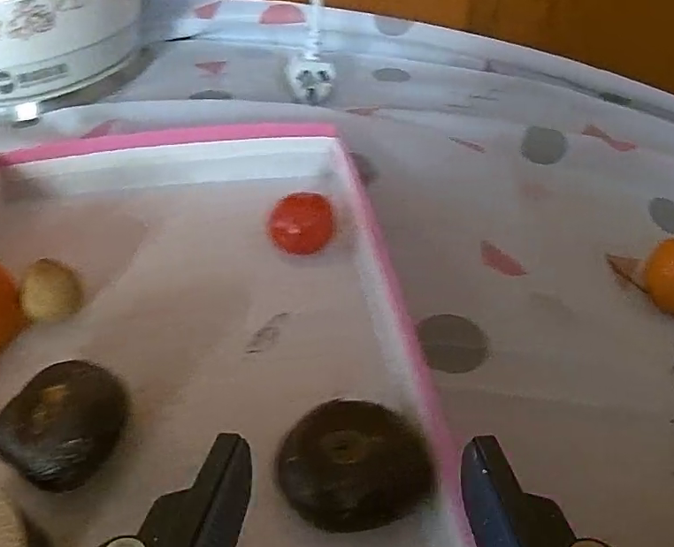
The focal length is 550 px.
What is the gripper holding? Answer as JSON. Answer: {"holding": null}
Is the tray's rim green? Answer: No, it's pink.
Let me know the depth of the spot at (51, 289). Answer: 185 mm
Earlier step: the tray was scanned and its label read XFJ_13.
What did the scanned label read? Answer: The scanned label read XFJ_13.
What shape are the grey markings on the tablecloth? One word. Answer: Circles
